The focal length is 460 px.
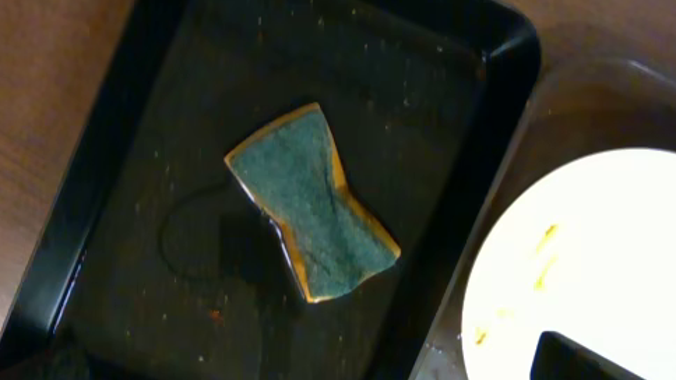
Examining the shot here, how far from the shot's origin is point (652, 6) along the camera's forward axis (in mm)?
275

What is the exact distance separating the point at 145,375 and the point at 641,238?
29.7 cm

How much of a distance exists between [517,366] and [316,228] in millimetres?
149

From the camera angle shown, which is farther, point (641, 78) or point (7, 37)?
point (641, 78)

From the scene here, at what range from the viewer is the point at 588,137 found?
0.269 meters

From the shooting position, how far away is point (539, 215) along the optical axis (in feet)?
0.872

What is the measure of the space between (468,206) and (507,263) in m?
0.057

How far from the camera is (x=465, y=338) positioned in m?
0.258

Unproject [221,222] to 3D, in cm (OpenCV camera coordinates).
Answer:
(-6.5, 1.8, 24.8)

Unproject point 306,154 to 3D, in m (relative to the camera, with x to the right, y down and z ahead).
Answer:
(-0.016, -0.017, 0.223)

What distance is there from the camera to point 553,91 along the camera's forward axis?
266 millimetres

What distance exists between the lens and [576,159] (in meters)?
0.268

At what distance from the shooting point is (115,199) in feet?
0.794

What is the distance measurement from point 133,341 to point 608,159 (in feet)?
0.922

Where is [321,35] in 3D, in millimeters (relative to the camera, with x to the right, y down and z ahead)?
(-9, -85, 251)

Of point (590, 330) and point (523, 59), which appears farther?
point (590, 330)

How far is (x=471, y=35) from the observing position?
9.80 inches

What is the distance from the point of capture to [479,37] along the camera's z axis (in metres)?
0.248

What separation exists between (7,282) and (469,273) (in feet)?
0.841

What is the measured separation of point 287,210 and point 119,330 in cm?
12.0
